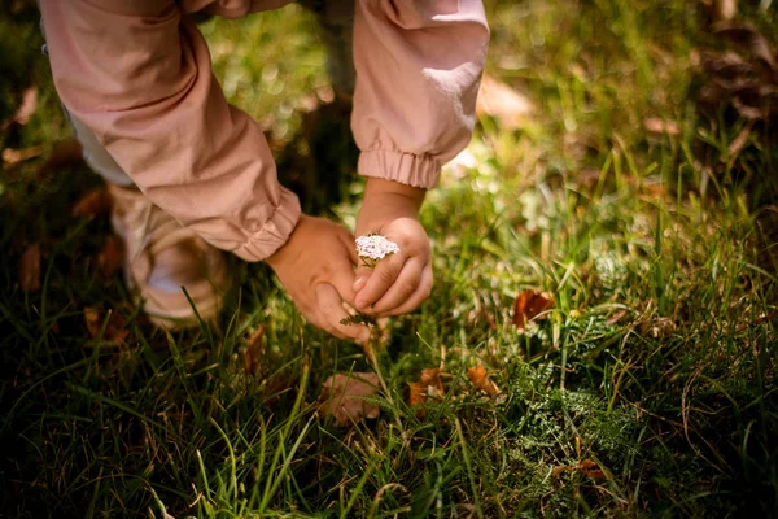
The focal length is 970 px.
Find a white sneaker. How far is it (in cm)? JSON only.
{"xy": [167, 262], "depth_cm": 80.9}
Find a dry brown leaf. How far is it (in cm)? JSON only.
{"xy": [349, 397], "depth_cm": 68.6}
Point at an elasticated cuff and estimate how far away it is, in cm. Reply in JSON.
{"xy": [401, 168], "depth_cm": 70.6}
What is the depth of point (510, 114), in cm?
95.1
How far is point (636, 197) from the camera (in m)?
0.828
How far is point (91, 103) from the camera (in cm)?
65.1
